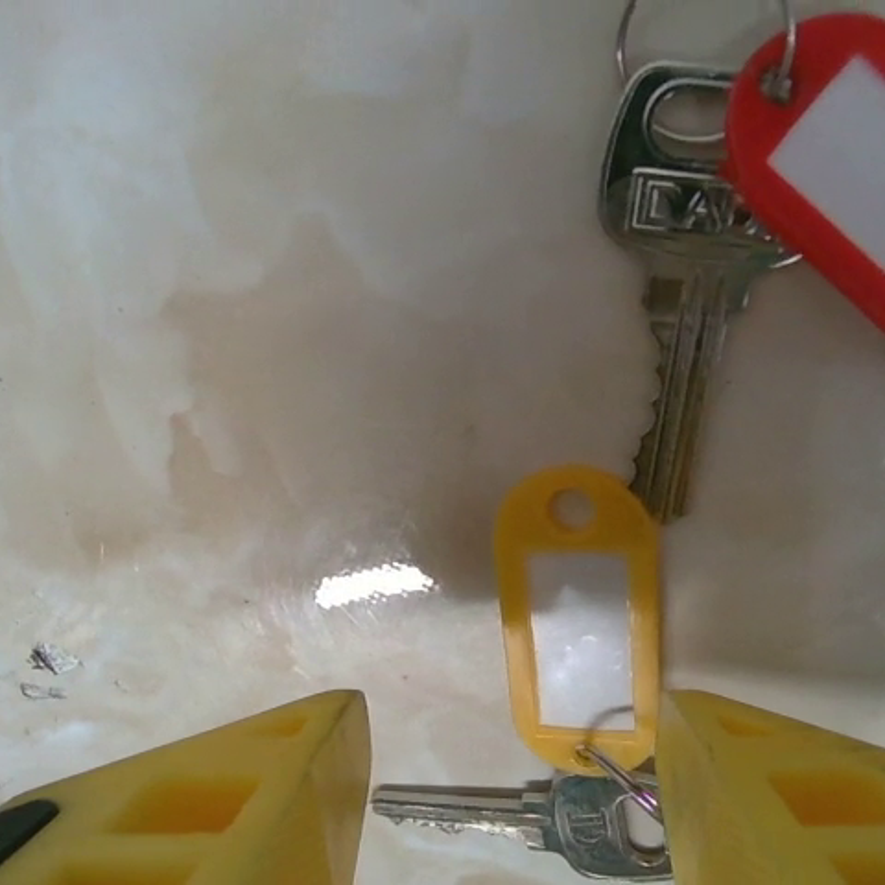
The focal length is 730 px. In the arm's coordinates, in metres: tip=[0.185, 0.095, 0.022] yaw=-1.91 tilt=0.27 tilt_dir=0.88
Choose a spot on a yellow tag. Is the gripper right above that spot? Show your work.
Yellow tag: at (572, 515)
Spot straight below the gripper: (537, 657)
Offset right in the image: about 0.004 m
Offset up in the image: about 0.023 m
Image right, in the arm's axes = (cos(yaw), sin(yaw)) = (cos(-1.91), sin(-1.91)) = (-0.333, -0.943)
Image up, in the arm's axes = (-sin(yaw), cos(yaw)) = (0.943, -0.333)
Move = offset right * image right + offset up * image up = 0.004 * (-0.333, -0.943) + 0.023 * (0.943, -0.333) = (0.020, -0.011) m
Goal = tip + move = (0.185, 0.095) + (0.020, -0.011) = (0.205, 0.084) m
Distance to move = sqrt(0.020^2 + (-0.011)^2) = 0.023 m
Lined up (within 0.02 m)? 0.023 >= 0.02, so no
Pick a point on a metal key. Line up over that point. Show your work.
Metal key: at (576, 819)
Spot straight below the gripper: (537, 657)
Offset right in the image: about 0.006 m
Offset up in the image: about -0.032 m
Image right, in the arm's axes = (cos(yaw), sin(yaw)) = (cos(-1.91), sin(-1.91)) = (-0.333, -0.943)
Image up, in the arm's axes = (-sin(yaw), cos(yaw)) = (0.943, -0.333)
Move = offset right * image right + offset up * image up = 0.006 * (-0.333, -0.943) + (-0.032) * (0.943, -0.333) = (-0.032, 0.005) m
Goal = tip + move = (0.185, 0.095) + (-0.032, 0.005) = (0.153, 0.100) m
Distance to move = sqrt((-0.032)^2 + 0.005^2) = 0.032 m
Lined up to begin with (within 0.02 m)? 0.032 >= 0.02, so no
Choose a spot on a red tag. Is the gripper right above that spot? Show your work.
Red tag: at (884, 174)
Spot straight below the gripper: (537, 657)
Offset right in the image: about 0.035 m
Offset up in the image: about 0.066 m
Image right, in the arm's axes = (cos(yaw), sin(yaw)) = (cos(-1.91), sin(-1.91)) = (-0.333, -0.943)
Image up, in the arm's axes = (-sin(yaw), cos(yaw)) = (0.943, -0.333)
Move = offset right * image right + offset up * image up = 0.035 * (-0.333, -0.943) + 0.066 * (0.943, -0.333) = (0.051, -0.055) m
Goal = tip + move = (0.185, 0.095) + (0.051, -0.055) = (0.236, 0.040) m
Distance to move = sqrt(0.051^2 + (-0.055)^2) = 0.075 m
Lined up (within 0.02 m)? 0.075 >= 0.02, so no
